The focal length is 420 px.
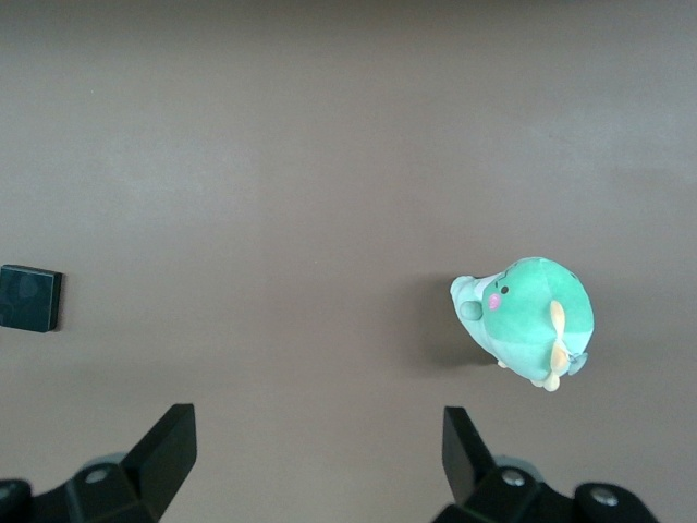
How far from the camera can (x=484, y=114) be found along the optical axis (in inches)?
21.65

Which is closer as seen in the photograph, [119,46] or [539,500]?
[539,500]

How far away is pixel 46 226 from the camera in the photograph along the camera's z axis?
569 millimetres

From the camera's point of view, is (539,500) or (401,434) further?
(401,434)

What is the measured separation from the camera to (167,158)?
0.559 m

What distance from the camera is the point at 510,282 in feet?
1.380

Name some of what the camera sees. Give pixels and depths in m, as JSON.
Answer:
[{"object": "phone", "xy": [29, 298], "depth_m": 0.568}]

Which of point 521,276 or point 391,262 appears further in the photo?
point 391,262

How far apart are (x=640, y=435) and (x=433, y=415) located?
0.969 ft

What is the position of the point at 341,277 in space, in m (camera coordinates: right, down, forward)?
(-0.013, 0.019, 0.573)

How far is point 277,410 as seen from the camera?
0.593 metres

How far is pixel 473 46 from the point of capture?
542 millimetres

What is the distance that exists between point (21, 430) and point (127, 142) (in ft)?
1.441

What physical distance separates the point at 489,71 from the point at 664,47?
0.744 ft

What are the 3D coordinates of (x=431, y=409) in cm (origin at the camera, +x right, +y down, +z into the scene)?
(11.3, 20.5, 59.1)

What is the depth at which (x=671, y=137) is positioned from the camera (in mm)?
550

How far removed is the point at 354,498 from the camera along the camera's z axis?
1.986ft

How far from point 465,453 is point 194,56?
1.924 ft
